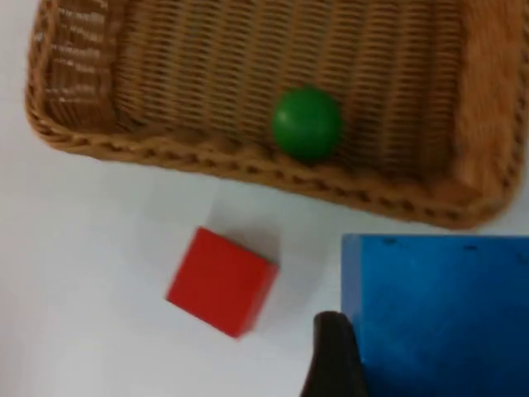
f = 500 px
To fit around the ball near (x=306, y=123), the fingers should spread 0.042 m.
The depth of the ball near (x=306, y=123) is 0.297 m.
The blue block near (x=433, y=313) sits 0.101 m from the camera.
